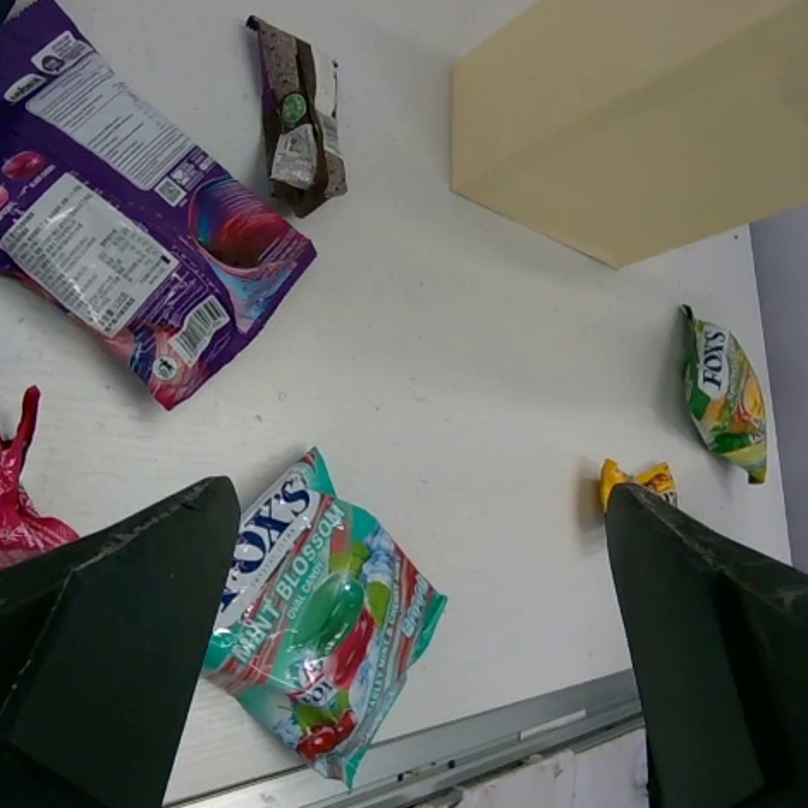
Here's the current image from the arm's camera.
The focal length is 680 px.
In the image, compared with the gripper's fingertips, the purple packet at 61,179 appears higher.
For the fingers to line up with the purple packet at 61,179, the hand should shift 165 millimetres left.
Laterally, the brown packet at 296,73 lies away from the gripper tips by 84 millimetres left.
